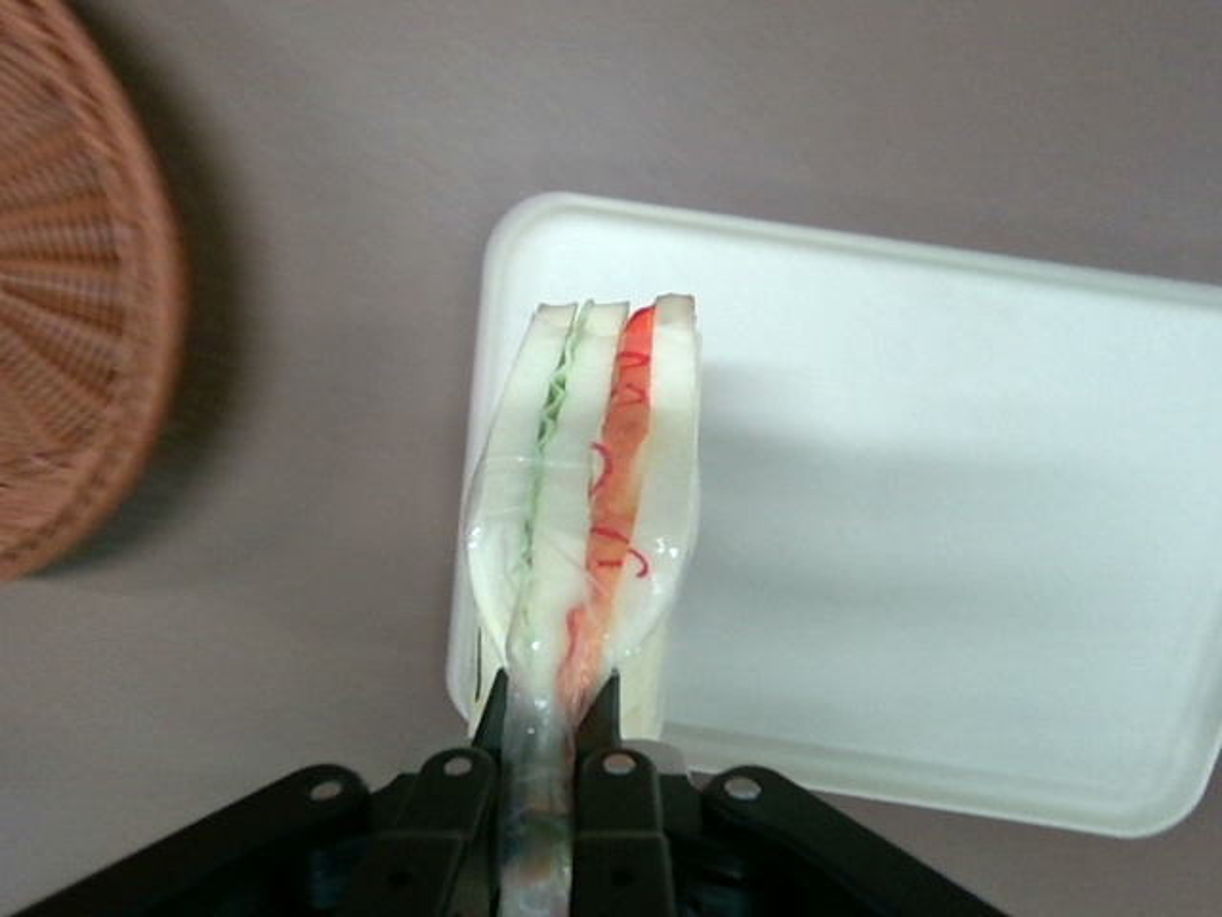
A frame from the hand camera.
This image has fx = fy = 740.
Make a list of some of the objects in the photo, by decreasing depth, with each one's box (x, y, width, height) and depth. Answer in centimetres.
white plastic tray: [468, 195, 754, 640], 35.2 cm
brown wicker basket: [0, 0, 183, 581], 33.2 cm

